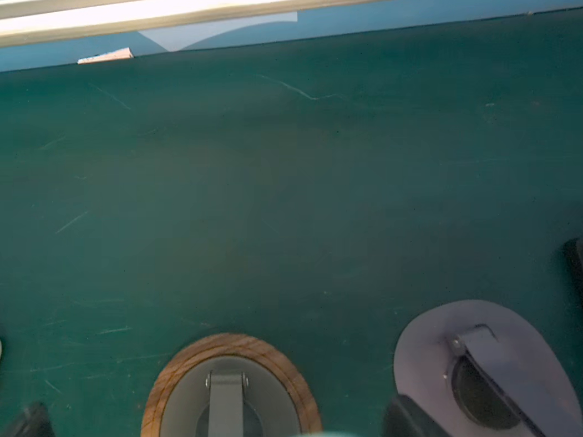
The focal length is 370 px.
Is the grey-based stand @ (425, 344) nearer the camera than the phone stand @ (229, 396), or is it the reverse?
the phone stand
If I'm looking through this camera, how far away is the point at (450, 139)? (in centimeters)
27.6 cm
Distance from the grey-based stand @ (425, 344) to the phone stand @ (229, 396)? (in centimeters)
11.1 cm
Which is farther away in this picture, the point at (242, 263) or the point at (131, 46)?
the point at (131, 46)
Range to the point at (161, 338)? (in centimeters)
21.0 cm
